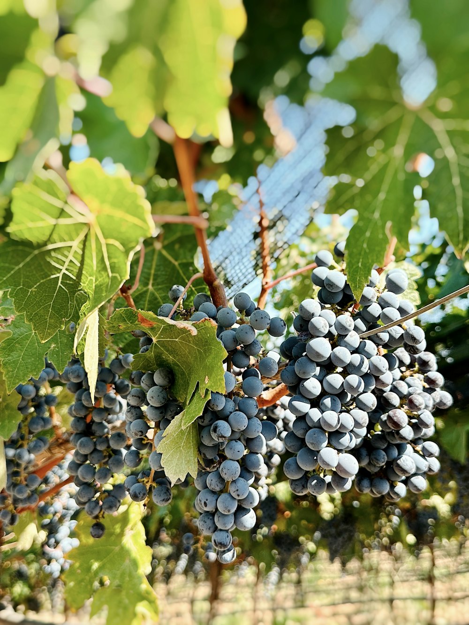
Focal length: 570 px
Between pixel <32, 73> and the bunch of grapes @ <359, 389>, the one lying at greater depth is the bunch of grapes @ <359, 389>.
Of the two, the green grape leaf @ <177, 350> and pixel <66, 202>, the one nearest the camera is pixel <66, 202>.
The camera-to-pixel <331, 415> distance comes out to 363 millimetres.
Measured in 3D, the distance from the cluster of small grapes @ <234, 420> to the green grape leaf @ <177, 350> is 58 millimetres.
